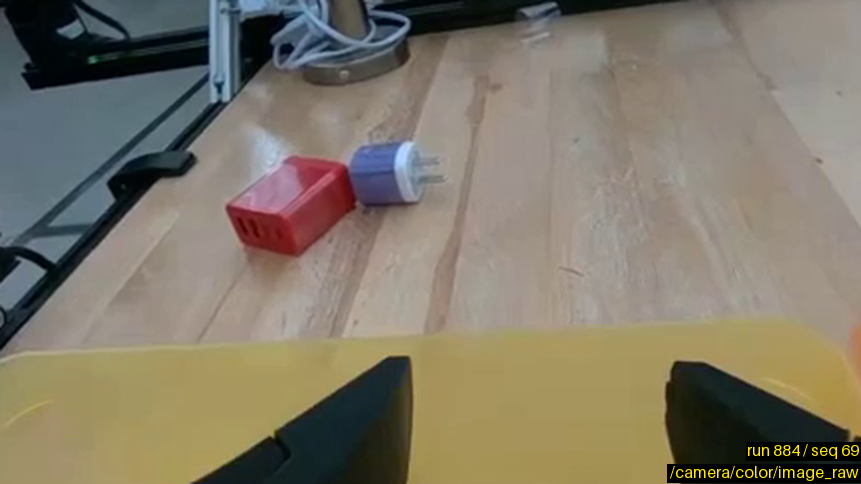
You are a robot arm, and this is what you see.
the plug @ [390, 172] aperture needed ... 35 mm
